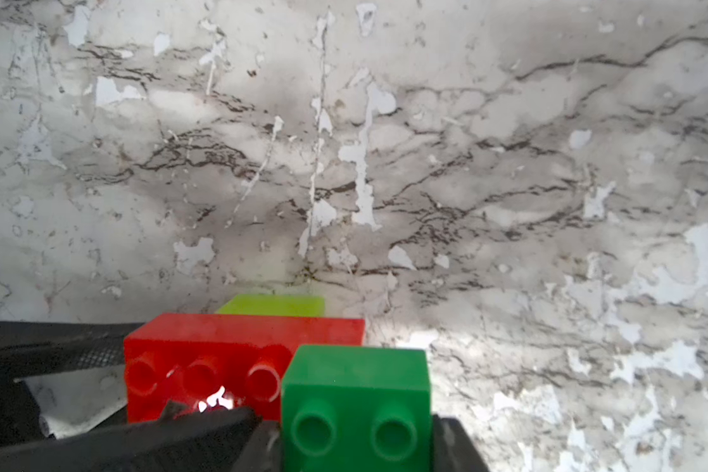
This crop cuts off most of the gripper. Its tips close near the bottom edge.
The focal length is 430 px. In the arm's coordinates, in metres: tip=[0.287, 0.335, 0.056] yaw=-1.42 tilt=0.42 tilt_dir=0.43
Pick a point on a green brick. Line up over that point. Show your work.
Green brick: pixel (354, 393)
Where the gripper would land: (350, 448)
Offset right in the picture ≈ 0.002 m
Offset up in the picture ≈ 0.017 m
Picture right, in the arm's axes = (cos(yaw), sin(yaw)) = (cos(-1.42), sin(-1.42)) = (0.150, -0.989)
Picture up, in the arm's axes = (-sin(yaw), cos(yaw)) = (0.989, 0.150)
Move = offset right * picture right + offset up * picture up = 0.002 * (0.150, -0.989) + 0.017 * (0.989, 0.150) = (0.017, 0.001) m
New position = tip + move = (0.287, 0.335) + (0.017, 0.001) = (0.304, 0.336) m
Distance to move = sqrt(0.017^2 + 0.001^2) = 0.017 m
Lined up to begin with (within 0.02 m)? 0.017 < 0.02, so yes
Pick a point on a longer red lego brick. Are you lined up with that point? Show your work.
Longer red lego brick: pixel (190, 354)
Where the gripper would land: (350, 448)
Offset right in the picture ≈ -0.043 m
Offset up in the picture ≈ 0.014 m
Picture right, in the arm's axes = (cos(yaw), sin(yaw)) = (cos(-1.42), sin(-1.42)) = (0.150, -0.989)
Picture up, in the arm's axes = (-sin(yaw), cos(yaw)) = (0.989, 0.150)
Move = offset right * picture right + offset up * picture up = -0.043 * (0.150, -0.989) + 0.014 * (0.989, 0.150) = (0.007, 0.045) m
New position = tip + move = (0.287, 0.335) + (0.007, 0.045) = (0.294, 0.380) m
Distance to move = sqrt(0.007^2 + 0.045^2) = 0.046 m
Lined up (within 0.02 m)? 0.046 >= 0.02, so no
